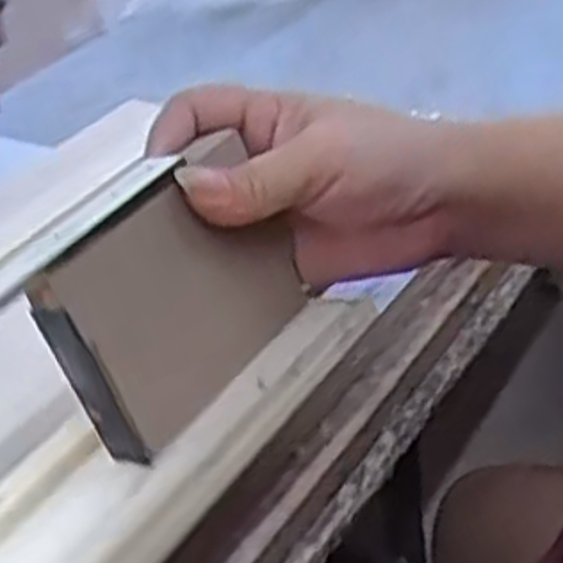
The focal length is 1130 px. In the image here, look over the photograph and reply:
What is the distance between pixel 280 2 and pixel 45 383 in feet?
1.52

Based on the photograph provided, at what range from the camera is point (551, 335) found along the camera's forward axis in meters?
1.13

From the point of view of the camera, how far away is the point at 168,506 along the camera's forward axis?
1.114 ft

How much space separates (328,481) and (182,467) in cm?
15.5

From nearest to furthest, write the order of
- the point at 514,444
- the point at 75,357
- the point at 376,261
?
the point at 75,357
the point at 376,261
the point at 514,444

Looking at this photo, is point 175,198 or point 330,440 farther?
point 330,440

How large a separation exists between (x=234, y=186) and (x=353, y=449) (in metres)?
0.17

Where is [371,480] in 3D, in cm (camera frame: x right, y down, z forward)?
(4.1, 9.1, 51.5)

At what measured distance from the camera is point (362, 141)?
39.3 cm

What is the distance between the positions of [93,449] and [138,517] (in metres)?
0.06

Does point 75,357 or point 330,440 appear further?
point 330,440

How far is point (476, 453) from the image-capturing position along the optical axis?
1.14 metres

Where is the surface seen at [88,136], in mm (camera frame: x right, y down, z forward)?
(-112, -84, 666)

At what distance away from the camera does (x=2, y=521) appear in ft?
1.20

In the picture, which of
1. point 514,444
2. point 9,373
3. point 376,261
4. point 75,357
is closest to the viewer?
point 75,357

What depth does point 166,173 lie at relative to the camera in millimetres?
373

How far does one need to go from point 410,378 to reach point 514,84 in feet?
1.10

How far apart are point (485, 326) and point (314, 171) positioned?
0.24 m

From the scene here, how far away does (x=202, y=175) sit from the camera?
0.38 m

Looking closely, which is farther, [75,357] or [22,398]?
[22,398]

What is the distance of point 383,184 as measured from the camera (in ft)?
1.27

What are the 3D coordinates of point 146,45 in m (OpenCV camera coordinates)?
(-0.096, -0.170, 0.825)

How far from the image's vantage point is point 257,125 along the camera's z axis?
0.40 m
